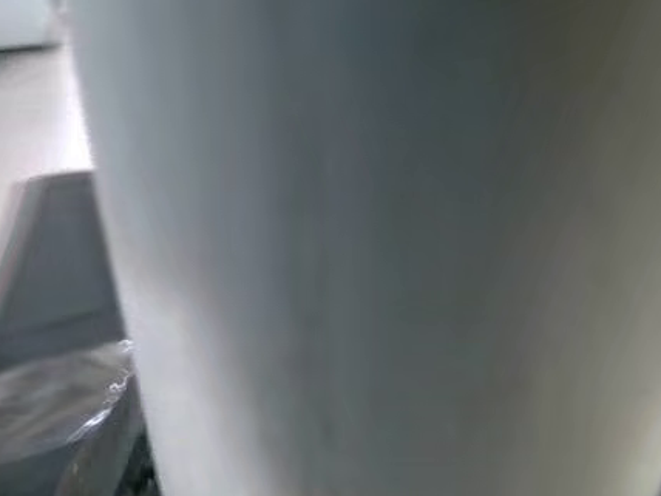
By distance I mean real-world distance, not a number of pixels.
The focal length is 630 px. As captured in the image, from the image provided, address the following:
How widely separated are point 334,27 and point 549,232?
0.067 feet

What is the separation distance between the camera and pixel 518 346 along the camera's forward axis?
49 mm

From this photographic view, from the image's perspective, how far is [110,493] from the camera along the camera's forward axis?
60 millimetres

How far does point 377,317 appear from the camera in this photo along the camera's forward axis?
48 millimetres

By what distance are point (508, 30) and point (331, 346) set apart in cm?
2.6

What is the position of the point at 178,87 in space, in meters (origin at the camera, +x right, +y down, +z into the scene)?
(-0.011, -0.012, 0.045)

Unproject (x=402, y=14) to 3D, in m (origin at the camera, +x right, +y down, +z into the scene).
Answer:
(0.004, -0.014, 0.039)

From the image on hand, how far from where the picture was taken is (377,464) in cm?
5.5

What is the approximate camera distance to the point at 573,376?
0.168ft

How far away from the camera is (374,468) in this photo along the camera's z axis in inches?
2.18

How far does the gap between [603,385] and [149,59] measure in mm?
44

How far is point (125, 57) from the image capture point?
46 millimetres

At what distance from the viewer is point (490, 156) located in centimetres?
4.2

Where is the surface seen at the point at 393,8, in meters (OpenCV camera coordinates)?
(0.004, -0.015, 0.039)

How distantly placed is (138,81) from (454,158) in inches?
0.94

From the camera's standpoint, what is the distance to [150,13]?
43mm
